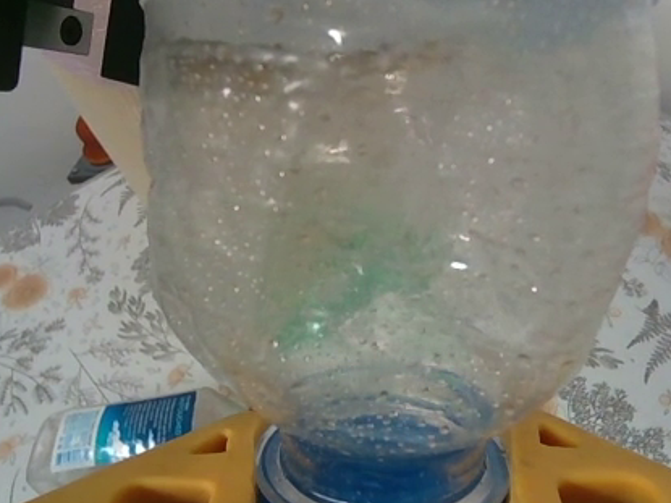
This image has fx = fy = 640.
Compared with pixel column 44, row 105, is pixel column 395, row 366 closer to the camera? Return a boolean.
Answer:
True
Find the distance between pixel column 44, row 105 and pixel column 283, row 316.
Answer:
About 72.7 cm.
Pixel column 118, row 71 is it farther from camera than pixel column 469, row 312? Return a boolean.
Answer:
True
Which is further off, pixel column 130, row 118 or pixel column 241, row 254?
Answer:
Pixel column 130, row 118.
